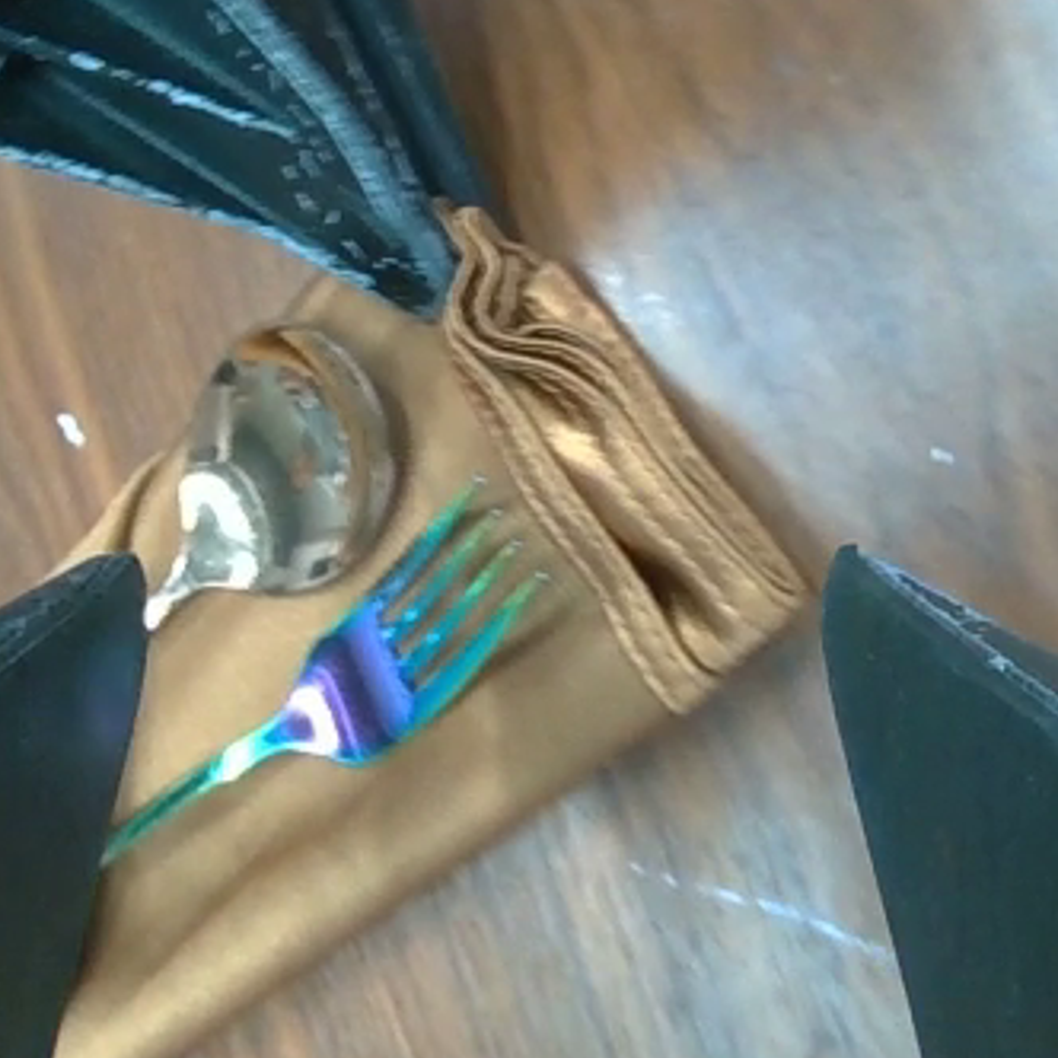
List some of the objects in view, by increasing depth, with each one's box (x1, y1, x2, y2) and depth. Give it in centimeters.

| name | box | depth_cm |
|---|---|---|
| silver spoon | [143, 325, 395, 631] | 19.4 |
| iridescent fork | [102, 481, 545, 867] | 19.4 |

